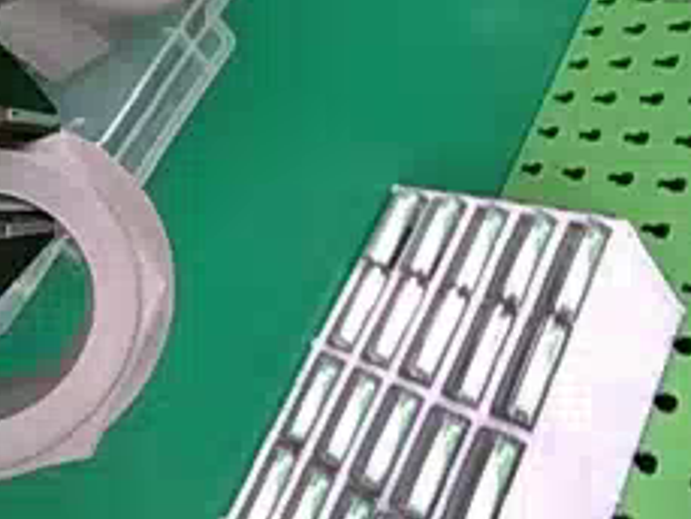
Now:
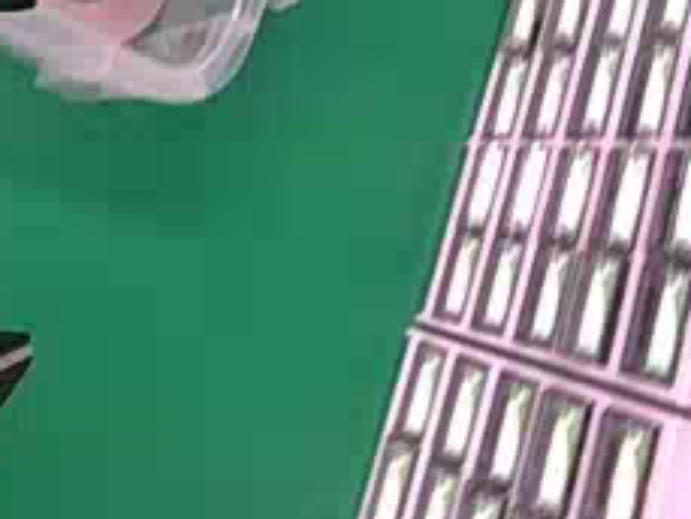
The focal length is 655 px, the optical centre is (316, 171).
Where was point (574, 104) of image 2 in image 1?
[413, 339]
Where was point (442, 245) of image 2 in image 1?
[262, 444]
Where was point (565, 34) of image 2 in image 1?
[423, 267]
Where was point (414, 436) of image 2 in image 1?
out of view
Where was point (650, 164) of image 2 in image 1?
[461, 433]
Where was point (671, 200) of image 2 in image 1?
[470, 481]
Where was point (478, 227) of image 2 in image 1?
[297, 440]
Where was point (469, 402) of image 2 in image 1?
out of view
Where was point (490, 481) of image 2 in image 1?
out of view
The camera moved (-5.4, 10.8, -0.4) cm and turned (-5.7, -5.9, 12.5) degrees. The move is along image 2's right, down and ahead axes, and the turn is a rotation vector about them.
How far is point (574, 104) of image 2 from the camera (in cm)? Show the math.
Match in image 1: (413, 339)
Lens distortion: small
With the camera's turn undone = (413, 339) rotated by (5.7, 5.9, -12.5) degrees = (508, 242)
Shift in y = 242 - 104 = 138 px
Pixels from centre = 242 - 171 = 71 px
Depth = (focal length × move down - pixels from centre × move ahead) / shift = (655 × 10.8 - 71 × (-0.4)) / 138 = (7074 - (-28.4)) / 138 = 7102.4 / 138 = 51.5 cm
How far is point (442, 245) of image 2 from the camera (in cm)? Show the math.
Match in image 1: (262, 444)
Lens distortion: small
With the camera's turn undone = (262, 444) rotated by (5.7, 5.9, -12.5) degrees = (381, 369)
Shift in y = 369 - 245 = 124 px
Pixels from centre = 369 - 171 = 198 px
Depth = (focal length × move down - pixels from centre × move ahead) / shift = (655 × 10.8 - 198 × (-0.4)) / 124 = (7074 - (-79.2)) / 124 = 7153.2 / 124 = 57.7 cm
